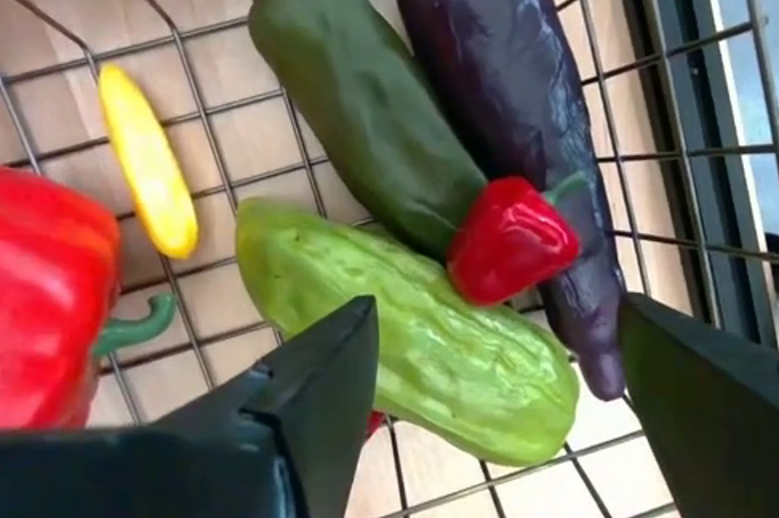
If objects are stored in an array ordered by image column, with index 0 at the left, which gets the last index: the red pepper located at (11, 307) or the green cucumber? The green cucumber.
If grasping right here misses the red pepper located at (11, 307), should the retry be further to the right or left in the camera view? Left.
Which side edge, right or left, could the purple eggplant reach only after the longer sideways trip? Left.
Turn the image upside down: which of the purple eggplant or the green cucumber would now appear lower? The purple eggplant.
